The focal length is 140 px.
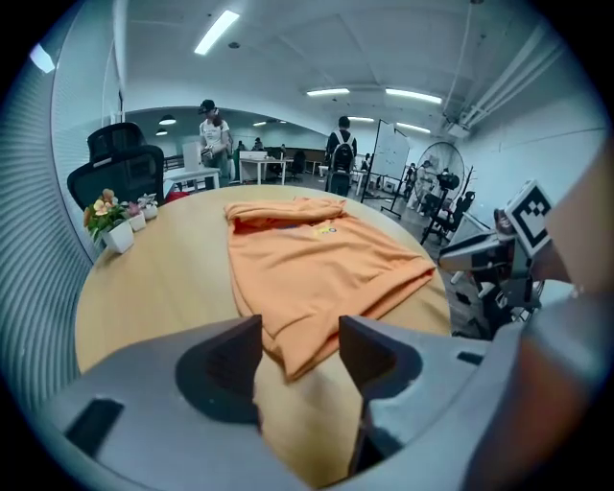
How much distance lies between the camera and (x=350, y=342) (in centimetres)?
9.0

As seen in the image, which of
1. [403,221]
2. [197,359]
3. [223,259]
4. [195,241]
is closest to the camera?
[197,359]

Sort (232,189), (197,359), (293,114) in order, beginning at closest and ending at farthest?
(197,359) → (232,189) → (293,114)

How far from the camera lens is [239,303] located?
16.8 centimetres

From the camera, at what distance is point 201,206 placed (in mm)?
467

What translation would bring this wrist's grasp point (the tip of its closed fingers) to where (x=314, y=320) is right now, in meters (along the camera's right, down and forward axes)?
(0.003, 0.032, 0.042)

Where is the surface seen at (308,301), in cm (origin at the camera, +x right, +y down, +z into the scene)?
(0.5, 7.3, 17.9)

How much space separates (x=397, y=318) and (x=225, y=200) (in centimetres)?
63.7

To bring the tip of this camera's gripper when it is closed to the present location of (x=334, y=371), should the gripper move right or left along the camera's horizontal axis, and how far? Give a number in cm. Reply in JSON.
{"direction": "right", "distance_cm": 2.2}

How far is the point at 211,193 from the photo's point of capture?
613 millimetres

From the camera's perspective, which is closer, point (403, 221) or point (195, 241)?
point (195, 241)

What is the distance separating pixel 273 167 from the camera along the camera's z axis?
4.33 m

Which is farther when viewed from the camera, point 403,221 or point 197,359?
point 403,221

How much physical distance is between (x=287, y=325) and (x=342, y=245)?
21.1 centimetres

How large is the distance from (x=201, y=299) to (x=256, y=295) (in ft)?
0.28

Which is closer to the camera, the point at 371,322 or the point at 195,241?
the point at 371,322

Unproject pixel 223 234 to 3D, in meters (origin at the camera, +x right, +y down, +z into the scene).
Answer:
(-0.197, -0.026, 0.323)

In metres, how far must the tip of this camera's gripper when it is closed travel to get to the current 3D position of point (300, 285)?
0.10

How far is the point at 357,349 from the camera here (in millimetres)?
80

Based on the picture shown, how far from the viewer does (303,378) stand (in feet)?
0.36

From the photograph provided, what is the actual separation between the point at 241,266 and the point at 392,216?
3.53 meters

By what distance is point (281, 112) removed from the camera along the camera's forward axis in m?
3.62

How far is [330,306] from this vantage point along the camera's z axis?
6.81 inches

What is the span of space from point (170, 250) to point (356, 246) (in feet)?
1.35

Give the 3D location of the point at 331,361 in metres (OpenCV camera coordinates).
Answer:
(0.028, 0.122, 0.127)

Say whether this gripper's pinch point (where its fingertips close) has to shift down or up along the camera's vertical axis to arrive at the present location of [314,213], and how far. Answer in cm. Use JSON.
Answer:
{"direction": "up", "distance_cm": 14.1}

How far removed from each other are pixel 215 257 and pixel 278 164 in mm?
4906
